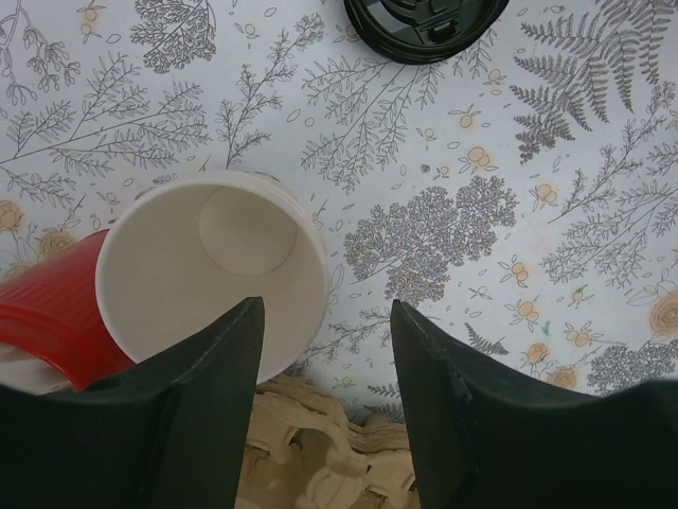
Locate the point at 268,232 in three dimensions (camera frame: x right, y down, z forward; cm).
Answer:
(-4.0, -1.6, 26.5)

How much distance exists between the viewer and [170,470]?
0.066m

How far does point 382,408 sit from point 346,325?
87 mm

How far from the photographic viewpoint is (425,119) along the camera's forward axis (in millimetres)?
283

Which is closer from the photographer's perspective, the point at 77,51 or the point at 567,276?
the point at 77,51

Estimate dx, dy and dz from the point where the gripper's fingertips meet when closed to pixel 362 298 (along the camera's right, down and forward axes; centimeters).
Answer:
(2.6, 1.3, 17.3)

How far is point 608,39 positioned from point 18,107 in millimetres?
391

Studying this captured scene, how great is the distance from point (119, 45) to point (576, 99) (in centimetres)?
30.6

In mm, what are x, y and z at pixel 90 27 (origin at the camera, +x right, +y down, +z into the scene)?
(-149, -144, 255)

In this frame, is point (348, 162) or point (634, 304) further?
point (634, 304)

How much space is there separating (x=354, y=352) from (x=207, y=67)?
0.233 meters

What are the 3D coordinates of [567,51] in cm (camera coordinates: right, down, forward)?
(15.8, -13.8, 27.4)

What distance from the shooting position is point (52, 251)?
0.298m

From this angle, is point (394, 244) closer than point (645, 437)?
No

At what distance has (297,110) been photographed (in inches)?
10.91

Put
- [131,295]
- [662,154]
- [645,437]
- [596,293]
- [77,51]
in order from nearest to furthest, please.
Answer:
[645,437] → [131,295] → [77,51] → [662,154] → [596,293]

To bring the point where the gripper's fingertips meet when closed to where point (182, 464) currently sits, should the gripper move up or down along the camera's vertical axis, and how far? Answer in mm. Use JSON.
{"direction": "down", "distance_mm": 17}

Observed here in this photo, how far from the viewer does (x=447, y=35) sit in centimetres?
23.8

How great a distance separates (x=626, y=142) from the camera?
0.295 meters

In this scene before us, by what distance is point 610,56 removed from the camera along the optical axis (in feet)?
0.907

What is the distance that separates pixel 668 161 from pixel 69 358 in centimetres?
39.5

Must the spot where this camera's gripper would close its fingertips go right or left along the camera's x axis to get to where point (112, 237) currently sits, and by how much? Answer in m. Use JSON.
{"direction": "left", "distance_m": 0.079}

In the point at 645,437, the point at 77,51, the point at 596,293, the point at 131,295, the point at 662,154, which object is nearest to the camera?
the point at 645,437

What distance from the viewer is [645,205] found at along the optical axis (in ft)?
1.020

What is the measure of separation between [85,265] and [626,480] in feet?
0.809

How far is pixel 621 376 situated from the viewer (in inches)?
14.13

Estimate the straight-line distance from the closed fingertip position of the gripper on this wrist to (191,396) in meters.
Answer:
0.080
